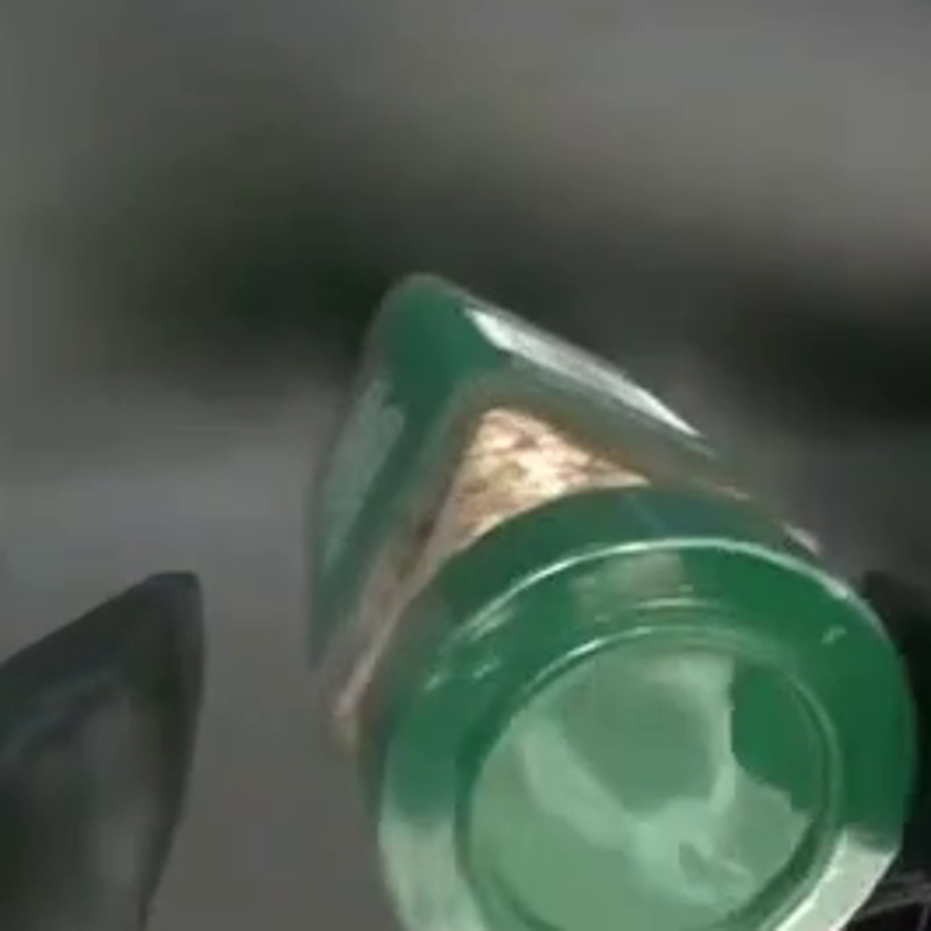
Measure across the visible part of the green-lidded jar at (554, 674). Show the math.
Actual span ≈ 4.1 cm
Edges: (378, 857), (736, 488)
Apparent span = √((736 - 378)² + (857 - 488)²) = 514 px
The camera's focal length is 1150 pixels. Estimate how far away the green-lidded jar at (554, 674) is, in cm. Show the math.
Depth = focal length × actual span / apparent span = 1150 × 4.1 / 514 = 9.2 cm
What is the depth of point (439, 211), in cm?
18.1
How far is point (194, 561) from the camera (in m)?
0.193
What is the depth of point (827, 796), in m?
0.091
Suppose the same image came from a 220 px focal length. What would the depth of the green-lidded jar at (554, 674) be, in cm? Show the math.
Depth = focal length × actual span / apparent span = 220 × 4.1 / 514 = 1.8 cm
